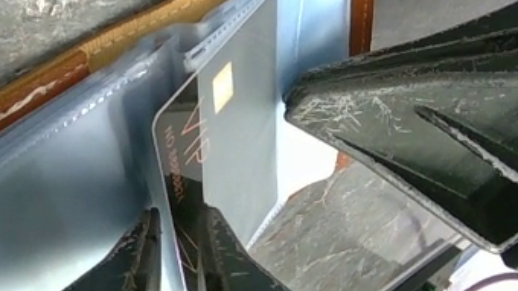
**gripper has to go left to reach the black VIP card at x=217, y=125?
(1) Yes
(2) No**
(2)

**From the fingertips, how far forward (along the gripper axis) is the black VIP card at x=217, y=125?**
0.8 inches

